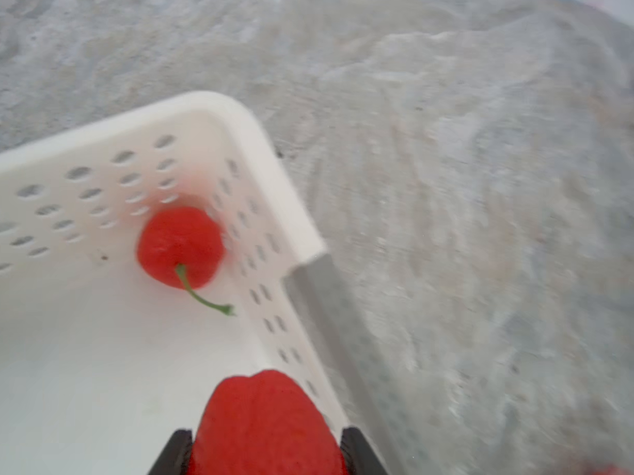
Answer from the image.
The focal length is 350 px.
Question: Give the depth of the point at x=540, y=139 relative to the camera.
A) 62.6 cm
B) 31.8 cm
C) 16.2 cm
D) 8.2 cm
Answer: B

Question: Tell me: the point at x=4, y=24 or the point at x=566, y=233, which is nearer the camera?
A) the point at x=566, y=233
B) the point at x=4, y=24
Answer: B

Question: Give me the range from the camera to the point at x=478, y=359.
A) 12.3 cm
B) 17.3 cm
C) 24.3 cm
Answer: C

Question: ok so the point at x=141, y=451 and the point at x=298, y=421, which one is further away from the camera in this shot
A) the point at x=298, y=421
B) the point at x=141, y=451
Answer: B

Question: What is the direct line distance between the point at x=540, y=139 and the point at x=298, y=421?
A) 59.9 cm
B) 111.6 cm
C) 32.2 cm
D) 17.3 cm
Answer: C

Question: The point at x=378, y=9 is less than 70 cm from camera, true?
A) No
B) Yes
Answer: B

